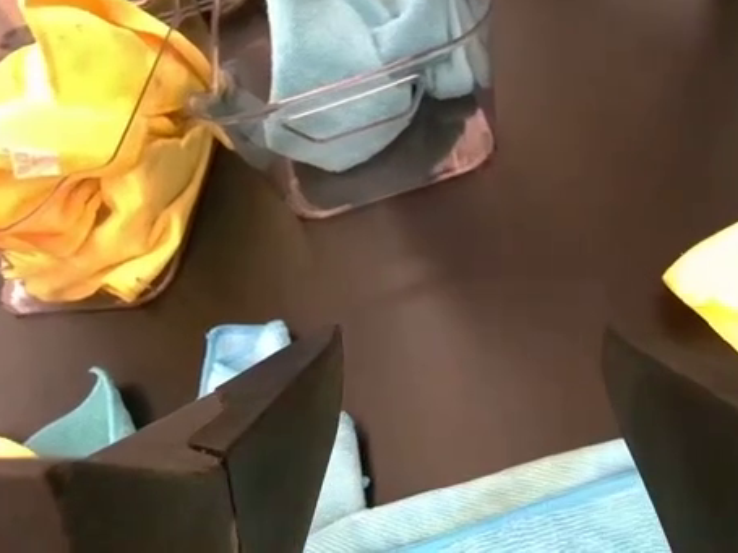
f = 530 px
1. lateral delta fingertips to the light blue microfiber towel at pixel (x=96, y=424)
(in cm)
left 20.0 cm
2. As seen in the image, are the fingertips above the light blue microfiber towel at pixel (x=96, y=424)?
yes
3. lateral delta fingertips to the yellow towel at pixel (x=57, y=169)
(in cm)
left 21.1 cm
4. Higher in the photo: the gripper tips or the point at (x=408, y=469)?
the gripper tips
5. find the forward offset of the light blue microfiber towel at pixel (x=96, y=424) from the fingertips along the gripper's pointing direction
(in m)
0.152 m
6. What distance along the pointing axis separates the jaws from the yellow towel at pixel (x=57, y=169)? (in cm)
18.6 cm
